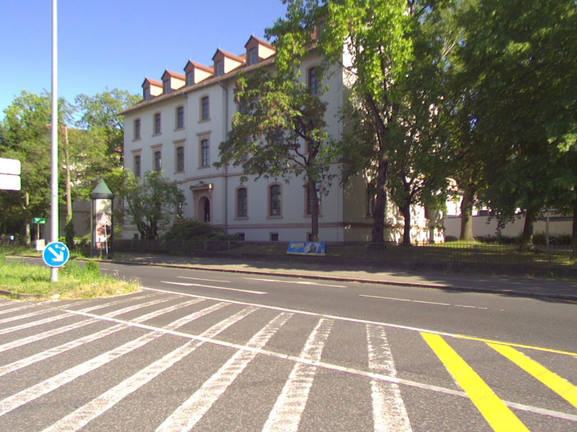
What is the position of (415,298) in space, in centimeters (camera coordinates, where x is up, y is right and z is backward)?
(-207, 325, -1194)

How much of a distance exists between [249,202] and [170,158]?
36.5 feet

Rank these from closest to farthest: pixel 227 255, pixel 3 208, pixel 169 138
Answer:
pixel 227 255, pixel 169 138, pixel 3 208

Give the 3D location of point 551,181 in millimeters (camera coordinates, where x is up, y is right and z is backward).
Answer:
(1146, 8976, -16147)

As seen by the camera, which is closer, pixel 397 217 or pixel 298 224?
pixel 298 224

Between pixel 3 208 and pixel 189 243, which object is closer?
pixel 189 243

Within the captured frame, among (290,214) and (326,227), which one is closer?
(326,227)

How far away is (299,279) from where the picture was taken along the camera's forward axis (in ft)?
60.5

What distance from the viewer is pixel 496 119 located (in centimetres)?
1877

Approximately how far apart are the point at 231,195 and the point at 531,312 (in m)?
28.8

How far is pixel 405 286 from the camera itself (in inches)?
605

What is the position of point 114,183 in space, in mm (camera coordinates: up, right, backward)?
(2458, -13730, -36308)

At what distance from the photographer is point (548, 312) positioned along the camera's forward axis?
963 centimetres

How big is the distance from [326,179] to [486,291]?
58.6 feet

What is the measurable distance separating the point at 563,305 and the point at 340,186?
64.0 feet

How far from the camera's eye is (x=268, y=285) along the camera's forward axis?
15.4 m

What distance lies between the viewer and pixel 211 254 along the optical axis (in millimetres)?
29961

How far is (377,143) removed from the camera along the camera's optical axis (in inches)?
1166

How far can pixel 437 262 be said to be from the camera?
63.0ft

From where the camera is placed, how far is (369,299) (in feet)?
37.2

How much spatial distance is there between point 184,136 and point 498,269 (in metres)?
30.2

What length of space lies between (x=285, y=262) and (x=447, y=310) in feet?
51.2

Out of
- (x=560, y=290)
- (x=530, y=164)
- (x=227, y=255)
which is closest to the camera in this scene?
(x=560, y=290)
